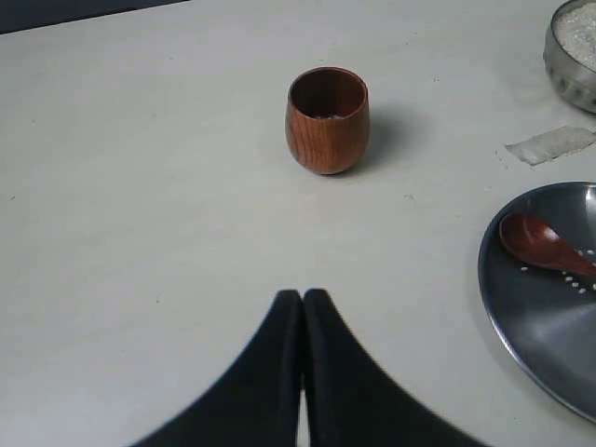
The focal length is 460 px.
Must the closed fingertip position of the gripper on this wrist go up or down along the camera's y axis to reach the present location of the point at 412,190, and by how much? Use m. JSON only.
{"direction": "up", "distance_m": 0.043}

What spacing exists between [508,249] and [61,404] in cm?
34.8

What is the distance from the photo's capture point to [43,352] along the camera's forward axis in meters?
0.342

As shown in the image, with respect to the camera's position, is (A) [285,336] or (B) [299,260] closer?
(A) [285,336]

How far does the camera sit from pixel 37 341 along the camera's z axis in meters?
0.347

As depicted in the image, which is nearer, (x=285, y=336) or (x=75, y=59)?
(x=285, y=336)

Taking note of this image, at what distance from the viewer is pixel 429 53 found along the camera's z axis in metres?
0.522

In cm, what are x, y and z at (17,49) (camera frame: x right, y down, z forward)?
(-32.6, -17.9, 54.0)

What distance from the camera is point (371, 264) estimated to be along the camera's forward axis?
1.236 feet

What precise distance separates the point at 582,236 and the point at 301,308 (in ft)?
1.147

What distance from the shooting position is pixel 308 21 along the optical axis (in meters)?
0.561

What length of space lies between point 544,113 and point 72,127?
477mm

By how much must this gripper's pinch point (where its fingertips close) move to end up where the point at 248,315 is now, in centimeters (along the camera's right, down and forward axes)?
(-3.9, 5.5, 23.5)

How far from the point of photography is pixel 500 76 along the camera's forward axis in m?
0.498

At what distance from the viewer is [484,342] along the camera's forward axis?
1.113 ft

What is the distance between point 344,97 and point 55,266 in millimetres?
284

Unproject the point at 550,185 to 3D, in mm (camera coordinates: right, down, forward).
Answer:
(212, -14, 386)

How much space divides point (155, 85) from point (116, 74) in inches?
1.89

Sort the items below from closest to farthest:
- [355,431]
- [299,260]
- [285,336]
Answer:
[355,431]
[285,336]
[299,260]

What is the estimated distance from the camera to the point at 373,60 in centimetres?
51.7

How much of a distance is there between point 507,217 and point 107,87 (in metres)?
0.420

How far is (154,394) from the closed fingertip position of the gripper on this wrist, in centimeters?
25.0

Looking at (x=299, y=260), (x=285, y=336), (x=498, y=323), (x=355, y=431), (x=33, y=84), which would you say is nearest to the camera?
(x=355, y=431)

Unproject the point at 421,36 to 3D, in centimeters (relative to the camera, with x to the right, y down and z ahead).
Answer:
(14.6, -19.4, 53.9)

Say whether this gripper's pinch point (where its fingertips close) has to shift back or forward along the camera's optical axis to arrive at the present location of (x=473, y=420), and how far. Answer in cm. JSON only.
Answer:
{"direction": "forward", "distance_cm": 19.1}

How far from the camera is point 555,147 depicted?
439 mm

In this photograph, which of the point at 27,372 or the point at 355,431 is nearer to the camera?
the point at 355,431
